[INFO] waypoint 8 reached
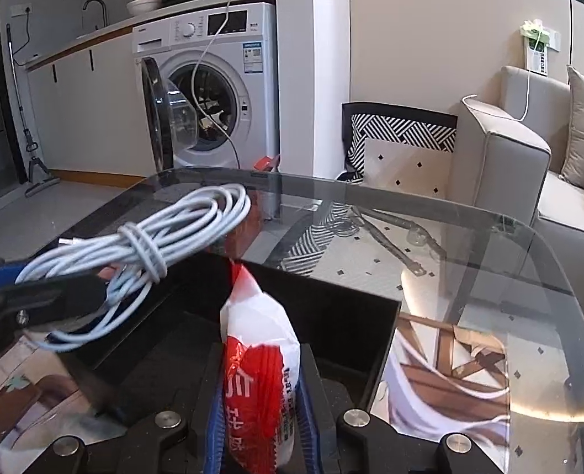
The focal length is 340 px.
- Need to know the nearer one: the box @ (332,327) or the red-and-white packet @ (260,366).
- the red-and-white packet
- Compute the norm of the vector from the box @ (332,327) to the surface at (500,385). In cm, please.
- about 15.0 centimeters
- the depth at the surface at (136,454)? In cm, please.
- about 5.8 centimeters
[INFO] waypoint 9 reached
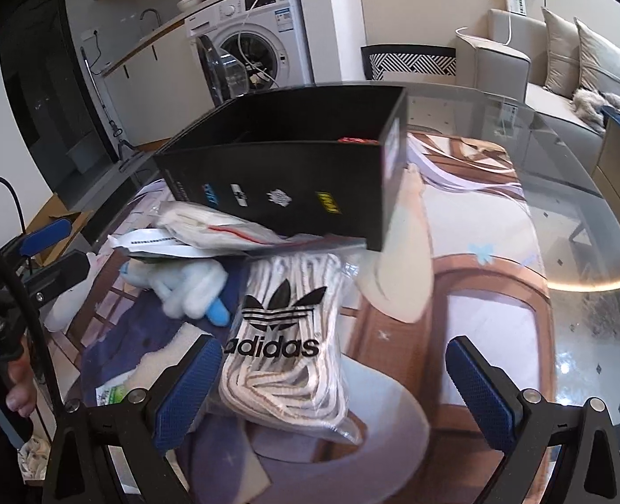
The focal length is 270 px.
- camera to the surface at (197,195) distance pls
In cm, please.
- about 19.9 centimeters
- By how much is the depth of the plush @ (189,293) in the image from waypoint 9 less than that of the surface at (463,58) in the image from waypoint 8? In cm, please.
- 106.1 centimeters
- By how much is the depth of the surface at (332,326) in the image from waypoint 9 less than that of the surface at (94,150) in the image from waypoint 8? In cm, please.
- 153.4 centimeters
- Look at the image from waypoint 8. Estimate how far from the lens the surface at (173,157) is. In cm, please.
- about 97.9 centimeters
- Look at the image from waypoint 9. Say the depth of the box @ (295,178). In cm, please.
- about 15.0 centimeters
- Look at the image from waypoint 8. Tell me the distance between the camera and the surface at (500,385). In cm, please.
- about 21.0 centimeters
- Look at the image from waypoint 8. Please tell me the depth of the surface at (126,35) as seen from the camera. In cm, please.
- about 119.8 centimeters
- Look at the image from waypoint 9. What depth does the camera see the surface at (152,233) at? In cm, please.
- about 15.4 centimeters
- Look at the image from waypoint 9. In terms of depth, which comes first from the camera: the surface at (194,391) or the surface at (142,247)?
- the surface at (194,391)
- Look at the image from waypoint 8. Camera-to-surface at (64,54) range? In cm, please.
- about 137.2 centimeters
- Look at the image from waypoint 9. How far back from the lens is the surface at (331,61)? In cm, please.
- about 95.0 centimeters
